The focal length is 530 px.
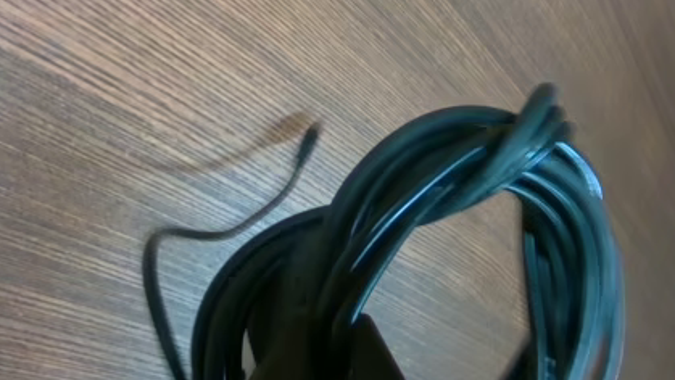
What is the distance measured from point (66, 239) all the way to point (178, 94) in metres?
0.07

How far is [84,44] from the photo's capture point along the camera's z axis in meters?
0.20

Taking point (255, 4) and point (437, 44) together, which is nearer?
point (255, 4)

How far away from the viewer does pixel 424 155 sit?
0.328 ft

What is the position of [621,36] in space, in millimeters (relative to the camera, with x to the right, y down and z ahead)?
(248, -135, 449)

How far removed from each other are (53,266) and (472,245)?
268mm

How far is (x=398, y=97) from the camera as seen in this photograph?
302 mm

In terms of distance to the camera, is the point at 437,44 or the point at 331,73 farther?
the point at 437,44

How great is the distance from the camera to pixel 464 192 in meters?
0.10

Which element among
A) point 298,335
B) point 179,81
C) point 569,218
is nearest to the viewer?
point 298,335

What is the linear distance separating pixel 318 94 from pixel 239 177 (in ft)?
0.20

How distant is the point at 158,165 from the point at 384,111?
5.17 inches

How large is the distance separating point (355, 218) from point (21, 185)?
0.518ft

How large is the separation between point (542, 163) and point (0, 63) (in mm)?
183

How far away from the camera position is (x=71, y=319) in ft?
0.71

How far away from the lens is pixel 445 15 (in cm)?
31.3

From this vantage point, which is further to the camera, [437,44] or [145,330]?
[437,44]

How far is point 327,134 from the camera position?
0.908 ft

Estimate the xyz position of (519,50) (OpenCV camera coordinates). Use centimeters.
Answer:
(12.9, -9.9, 36.5)

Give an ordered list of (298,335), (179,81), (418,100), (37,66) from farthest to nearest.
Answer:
(418,100) → (179,81) → (37,66) → (298,335)

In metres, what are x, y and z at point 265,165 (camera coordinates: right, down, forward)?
(-0.036, -0.013, 0.257)

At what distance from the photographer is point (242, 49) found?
0.776 ft

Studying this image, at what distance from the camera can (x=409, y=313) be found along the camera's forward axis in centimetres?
34.7
